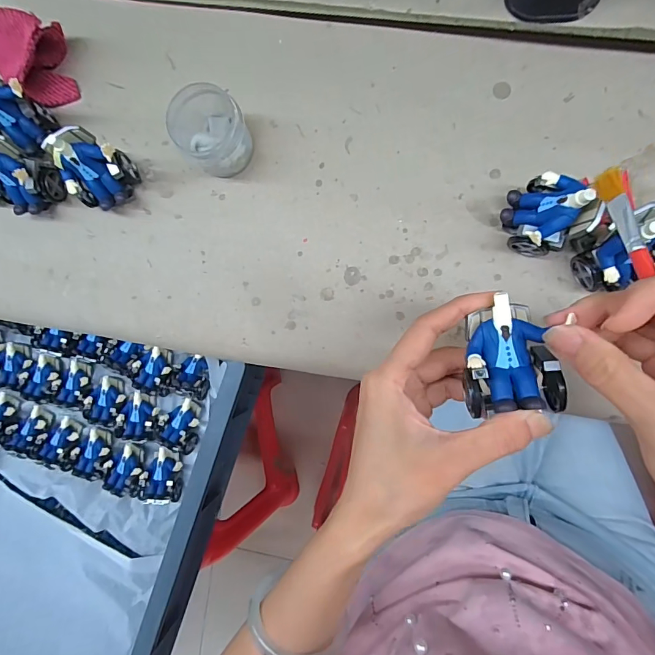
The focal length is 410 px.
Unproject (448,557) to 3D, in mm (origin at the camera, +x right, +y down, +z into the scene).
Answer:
(97, 185, 327)

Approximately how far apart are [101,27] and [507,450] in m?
0.454

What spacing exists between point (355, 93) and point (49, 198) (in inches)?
10.36

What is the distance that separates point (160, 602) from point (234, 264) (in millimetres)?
387

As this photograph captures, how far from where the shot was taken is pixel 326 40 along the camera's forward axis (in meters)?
0.325

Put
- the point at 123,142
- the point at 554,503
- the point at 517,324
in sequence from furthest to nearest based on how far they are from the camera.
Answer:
the point at 554,503 > the point at 123,142 > the point at 517,324

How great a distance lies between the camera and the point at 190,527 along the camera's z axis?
0.448m

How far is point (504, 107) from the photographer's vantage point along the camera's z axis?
0.305 meters

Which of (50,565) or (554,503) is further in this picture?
(50,565)

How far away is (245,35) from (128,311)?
0.818 ft

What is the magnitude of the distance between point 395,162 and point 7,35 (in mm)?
334

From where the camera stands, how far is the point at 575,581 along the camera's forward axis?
30.4 cm

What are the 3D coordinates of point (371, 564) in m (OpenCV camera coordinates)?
(0.041, 0.220, 0.377)

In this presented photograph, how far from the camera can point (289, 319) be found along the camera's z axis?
0.321 meters

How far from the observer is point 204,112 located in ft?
1.026

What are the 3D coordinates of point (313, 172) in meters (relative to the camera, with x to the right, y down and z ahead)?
(-0.011, -0.123, 0.324)

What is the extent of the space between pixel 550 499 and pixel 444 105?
0.383 meters

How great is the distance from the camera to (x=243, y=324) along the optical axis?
0.326m

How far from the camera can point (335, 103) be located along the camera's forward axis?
324 mm

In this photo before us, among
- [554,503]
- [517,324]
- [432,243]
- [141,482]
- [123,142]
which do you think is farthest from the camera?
[141,482]

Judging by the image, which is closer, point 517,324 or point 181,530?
point 517,324

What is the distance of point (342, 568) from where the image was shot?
0.222m

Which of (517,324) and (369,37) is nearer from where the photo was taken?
(517,324)
